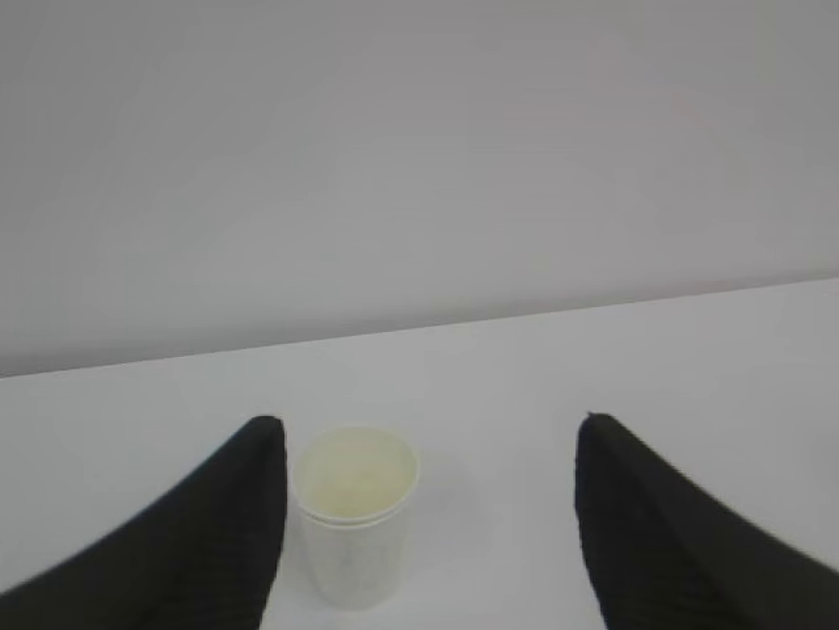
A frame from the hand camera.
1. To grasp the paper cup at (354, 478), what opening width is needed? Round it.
0.06 metres
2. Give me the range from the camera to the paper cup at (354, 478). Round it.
0.39 metres
